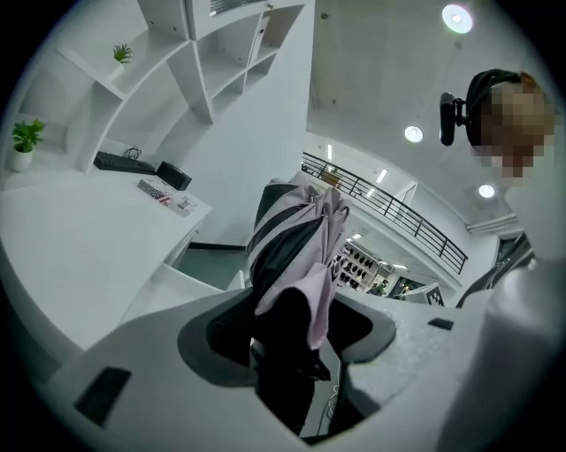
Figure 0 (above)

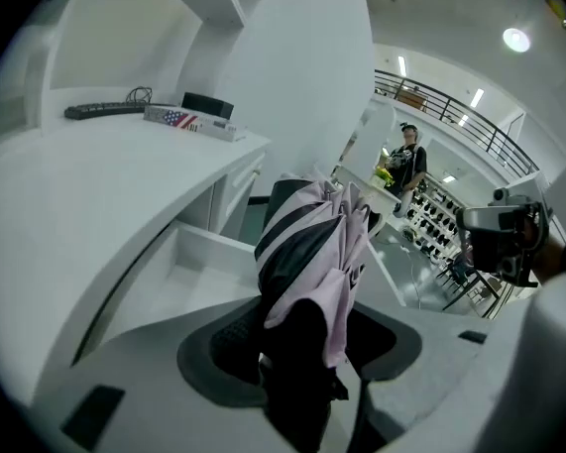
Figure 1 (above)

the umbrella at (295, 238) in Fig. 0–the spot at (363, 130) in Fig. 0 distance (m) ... 5.881
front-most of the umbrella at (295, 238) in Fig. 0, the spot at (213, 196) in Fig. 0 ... umbrella at (295, 238) in Fig. 0
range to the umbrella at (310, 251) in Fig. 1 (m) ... 0.092
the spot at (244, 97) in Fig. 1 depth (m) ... 0.713
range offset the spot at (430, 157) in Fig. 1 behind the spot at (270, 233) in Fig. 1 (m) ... 2.406
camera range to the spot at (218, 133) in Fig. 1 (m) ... 0.290
